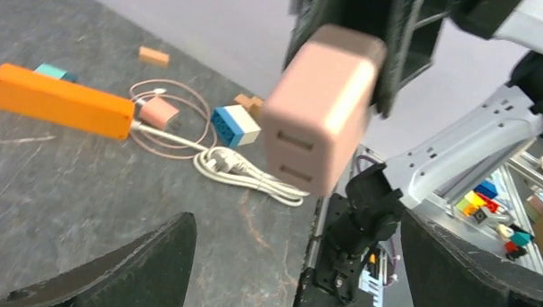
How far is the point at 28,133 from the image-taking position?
19.65 inches

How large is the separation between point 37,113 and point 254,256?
0.33m

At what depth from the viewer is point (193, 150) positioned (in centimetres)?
60.6

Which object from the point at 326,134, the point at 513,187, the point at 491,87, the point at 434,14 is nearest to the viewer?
the point at 326,134

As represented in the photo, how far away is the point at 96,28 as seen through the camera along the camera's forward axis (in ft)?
2.33

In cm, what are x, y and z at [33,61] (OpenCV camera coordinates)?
(-34.2, -13.3, 59.0)

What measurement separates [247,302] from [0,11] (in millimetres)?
579

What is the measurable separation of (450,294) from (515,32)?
30.7cm

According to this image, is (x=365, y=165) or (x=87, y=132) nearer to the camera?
(x=87, y=132)

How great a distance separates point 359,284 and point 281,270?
12.9cm

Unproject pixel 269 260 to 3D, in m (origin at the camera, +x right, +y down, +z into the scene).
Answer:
(-0.002, 0.146, 0.524)

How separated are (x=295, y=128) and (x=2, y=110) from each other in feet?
1.71

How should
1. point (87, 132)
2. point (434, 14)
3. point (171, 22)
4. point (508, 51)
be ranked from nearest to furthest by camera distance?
point (434, 14) < point (87, 132) < point (508, 51) < point (171, 22)

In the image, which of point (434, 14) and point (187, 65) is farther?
point (187, 65)

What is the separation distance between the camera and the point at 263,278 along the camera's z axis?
0.50 meters

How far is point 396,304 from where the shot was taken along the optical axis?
0.57 metres

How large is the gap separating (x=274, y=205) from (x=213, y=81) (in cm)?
29.6

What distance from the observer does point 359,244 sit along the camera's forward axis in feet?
1.82

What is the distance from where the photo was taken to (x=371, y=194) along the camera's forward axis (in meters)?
0.51

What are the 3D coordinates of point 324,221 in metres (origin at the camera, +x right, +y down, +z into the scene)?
(0.087, 0.111, 0.620)

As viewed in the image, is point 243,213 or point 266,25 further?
point 266,25

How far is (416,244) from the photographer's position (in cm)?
12.4

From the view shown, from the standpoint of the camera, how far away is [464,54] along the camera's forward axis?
69.4cm
